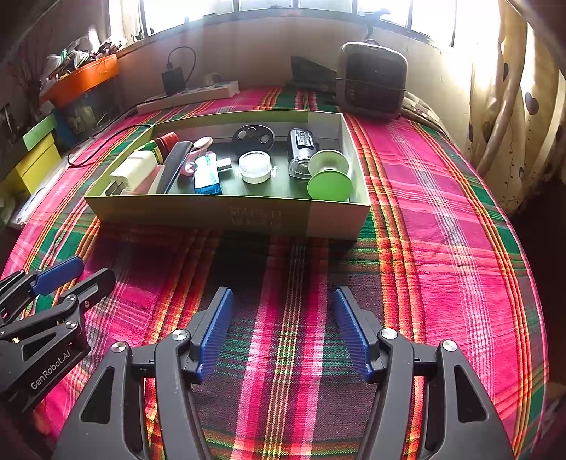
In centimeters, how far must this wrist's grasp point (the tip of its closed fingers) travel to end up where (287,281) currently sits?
1.0

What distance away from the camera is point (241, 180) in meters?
0.190

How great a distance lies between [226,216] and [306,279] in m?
0.067

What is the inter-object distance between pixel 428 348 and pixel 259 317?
0.295 ft

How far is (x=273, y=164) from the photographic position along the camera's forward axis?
8.05 inches

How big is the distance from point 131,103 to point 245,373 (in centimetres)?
75.9

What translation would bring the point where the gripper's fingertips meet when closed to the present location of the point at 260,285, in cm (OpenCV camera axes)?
(-1.4, -0.7, 0.1)

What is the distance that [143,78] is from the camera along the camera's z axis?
40.5 centimetres

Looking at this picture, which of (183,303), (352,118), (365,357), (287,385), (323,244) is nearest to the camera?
(365,357)

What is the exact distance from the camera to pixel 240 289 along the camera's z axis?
12.9cm

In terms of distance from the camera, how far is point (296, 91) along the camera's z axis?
1.339 feet

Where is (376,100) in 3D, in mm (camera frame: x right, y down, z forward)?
(156, -226, 281)

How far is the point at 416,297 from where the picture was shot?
0.120 metres

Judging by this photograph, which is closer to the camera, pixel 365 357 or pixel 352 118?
pixel 365 357

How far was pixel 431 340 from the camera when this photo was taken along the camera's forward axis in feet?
0.331

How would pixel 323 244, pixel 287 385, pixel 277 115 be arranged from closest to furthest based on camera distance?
pixel 287 385 < pixel 323 244 < pixel 277 115

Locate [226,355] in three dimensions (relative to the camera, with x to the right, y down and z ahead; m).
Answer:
(-0.030, 0.064, 0.104)

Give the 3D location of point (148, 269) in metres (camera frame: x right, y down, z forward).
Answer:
(-0.097, 0.023, 0.136)

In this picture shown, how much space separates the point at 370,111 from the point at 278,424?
0.406 metres

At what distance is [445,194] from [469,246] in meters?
0.072

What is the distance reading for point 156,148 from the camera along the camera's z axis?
7.66 inches

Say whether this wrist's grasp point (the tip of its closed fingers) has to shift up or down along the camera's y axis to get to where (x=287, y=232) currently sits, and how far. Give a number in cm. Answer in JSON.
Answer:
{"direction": "up", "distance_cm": 4.0}

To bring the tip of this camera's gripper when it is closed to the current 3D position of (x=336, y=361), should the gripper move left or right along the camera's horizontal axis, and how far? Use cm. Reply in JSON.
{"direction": "right", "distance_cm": 2.8}

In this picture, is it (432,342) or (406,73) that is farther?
(406,73)

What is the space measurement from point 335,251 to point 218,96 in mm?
424

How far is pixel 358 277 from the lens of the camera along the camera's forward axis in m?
0.132

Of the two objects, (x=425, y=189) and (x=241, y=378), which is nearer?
(x=241, y=378)
